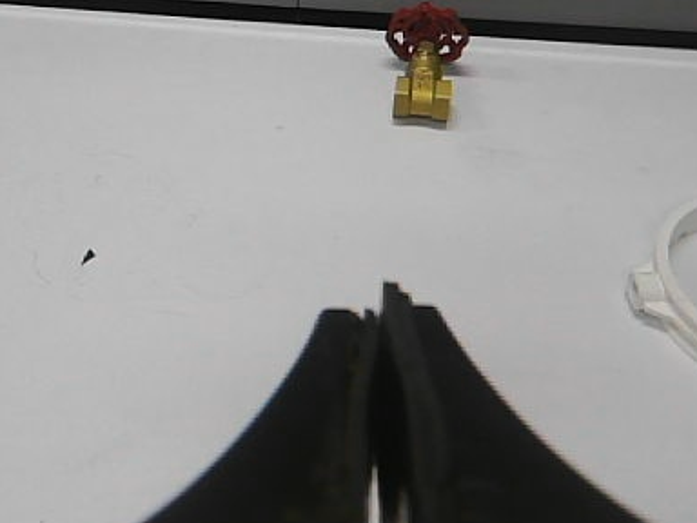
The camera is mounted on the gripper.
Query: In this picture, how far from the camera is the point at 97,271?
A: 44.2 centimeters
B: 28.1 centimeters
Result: A
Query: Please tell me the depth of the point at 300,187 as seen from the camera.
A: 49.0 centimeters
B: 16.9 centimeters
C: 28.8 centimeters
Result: A
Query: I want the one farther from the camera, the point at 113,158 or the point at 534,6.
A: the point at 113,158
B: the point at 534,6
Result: B
